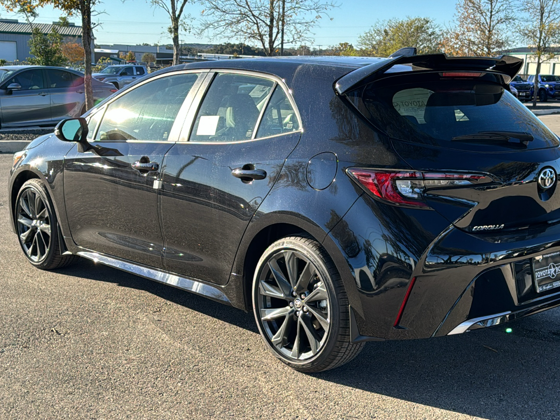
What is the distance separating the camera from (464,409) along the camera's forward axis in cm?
303

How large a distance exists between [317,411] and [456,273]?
94 centimetres

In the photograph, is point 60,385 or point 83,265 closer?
point 60,385

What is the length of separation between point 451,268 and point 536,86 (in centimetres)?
3451

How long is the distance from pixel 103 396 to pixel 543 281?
2297mm

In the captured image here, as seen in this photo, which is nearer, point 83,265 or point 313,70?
point 313,70

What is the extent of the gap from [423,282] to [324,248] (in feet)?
1.78

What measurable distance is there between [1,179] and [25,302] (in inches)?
226

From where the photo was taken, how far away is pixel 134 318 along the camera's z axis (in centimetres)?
432

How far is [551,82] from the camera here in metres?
41.3

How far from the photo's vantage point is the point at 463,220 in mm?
2978

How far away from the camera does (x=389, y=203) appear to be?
9.75ft

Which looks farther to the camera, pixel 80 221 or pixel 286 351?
pixel 80 221

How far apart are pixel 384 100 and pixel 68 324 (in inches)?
98.5

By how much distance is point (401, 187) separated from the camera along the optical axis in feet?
9.75

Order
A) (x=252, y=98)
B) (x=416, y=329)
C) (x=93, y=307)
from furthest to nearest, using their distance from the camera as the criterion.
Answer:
(x=93, y=307) → (x=252, y=98) → (x=416, y=329)

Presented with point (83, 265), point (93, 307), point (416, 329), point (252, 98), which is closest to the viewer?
point (416, 329)

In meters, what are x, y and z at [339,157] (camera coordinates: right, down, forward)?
(0.30, -0.26, 3.19)

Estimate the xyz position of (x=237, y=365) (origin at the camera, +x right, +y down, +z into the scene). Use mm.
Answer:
(-238, 872, 3586)

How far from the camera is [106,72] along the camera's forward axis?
91.3 feet

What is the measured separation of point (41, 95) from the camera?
1571cm

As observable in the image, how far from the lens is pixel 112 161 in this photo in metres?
4.45

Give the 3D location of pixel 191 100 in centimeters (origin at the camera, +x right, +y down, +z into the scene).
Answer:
(-57, -70, 413)
